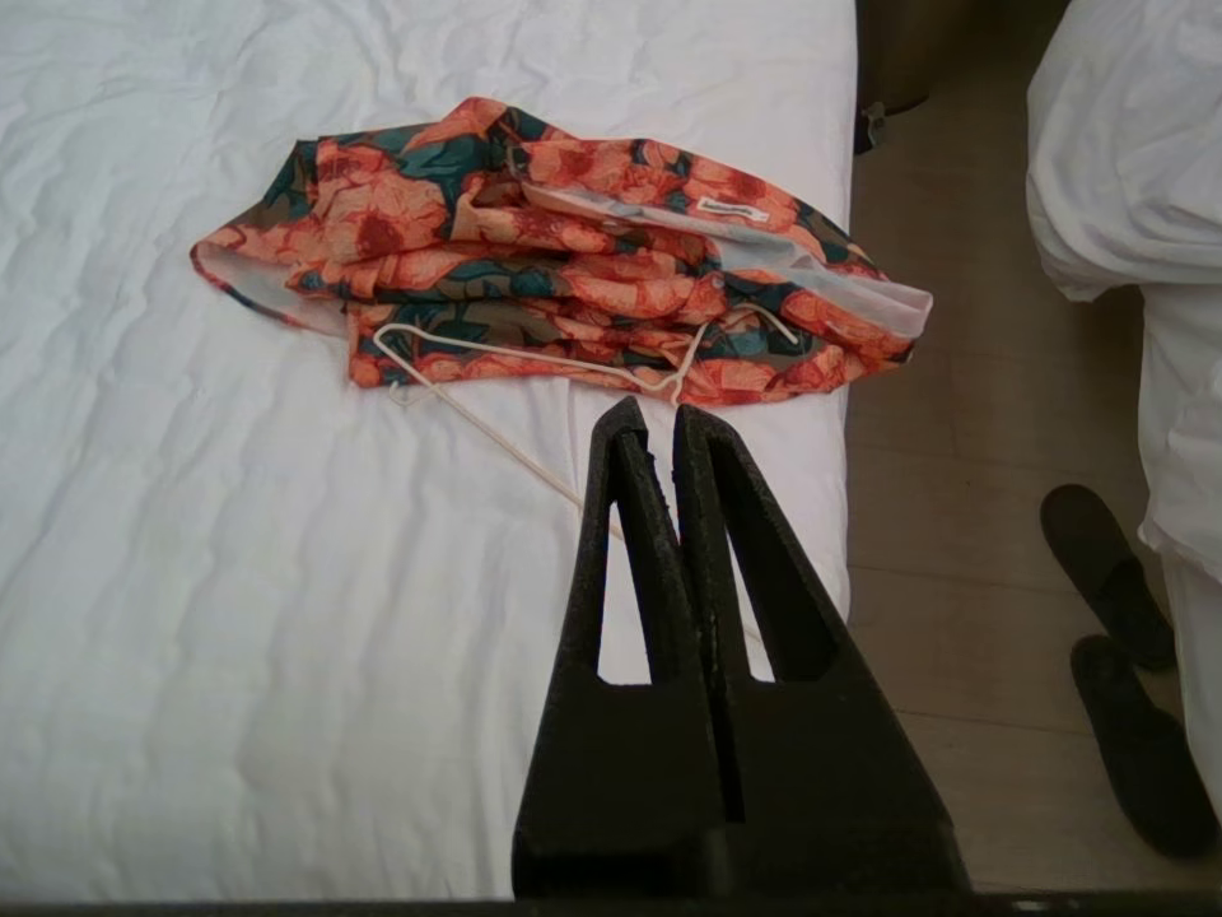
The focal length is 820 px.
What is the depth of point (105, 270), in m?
0.667
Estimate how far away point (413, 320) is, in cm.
62.5
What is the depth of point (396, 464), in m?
0.595
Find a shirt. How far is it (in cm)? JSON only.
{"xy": [567, 255], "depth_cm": 62.5}
